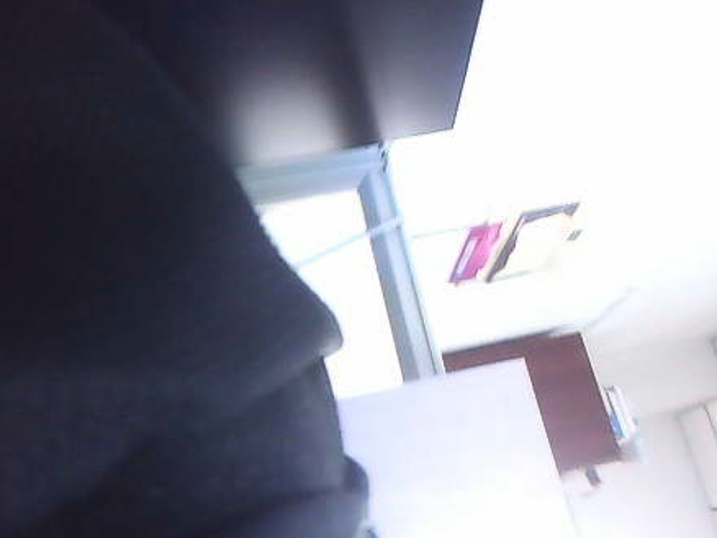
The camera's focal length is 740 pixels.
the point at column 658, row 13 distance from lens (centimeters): 87.8
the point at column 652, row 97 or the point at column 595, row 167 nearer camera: point at column 652, row 97
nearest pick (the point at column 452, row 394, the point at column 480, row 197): point at column 452, row 394
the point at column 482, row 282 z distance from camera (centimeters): 175.7
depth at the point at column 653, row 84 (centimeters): 104.3
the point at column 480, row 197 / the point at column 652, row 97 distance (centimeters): 32.7
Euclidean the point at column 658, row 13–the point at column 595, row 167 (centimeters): 42.9
